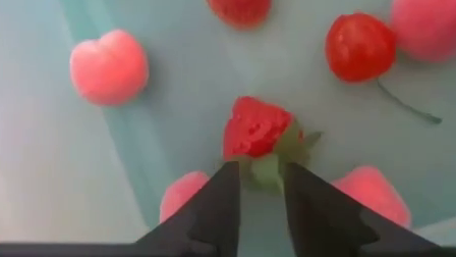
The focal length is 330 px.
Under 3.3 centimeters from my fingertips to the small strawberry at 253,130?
yep

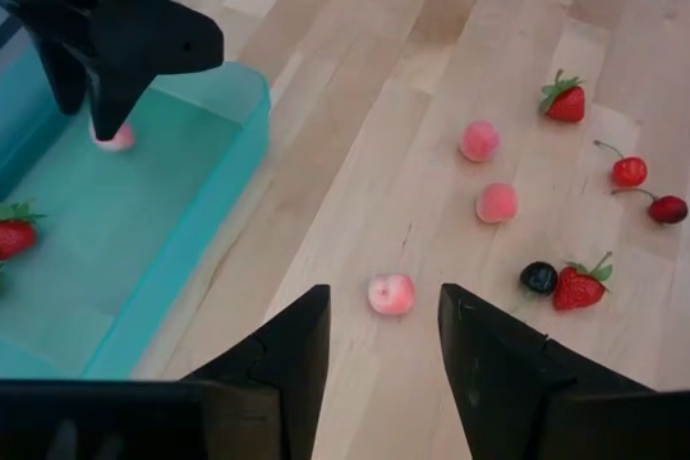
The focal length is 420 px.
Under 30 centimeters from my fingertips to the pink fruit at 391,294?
yep

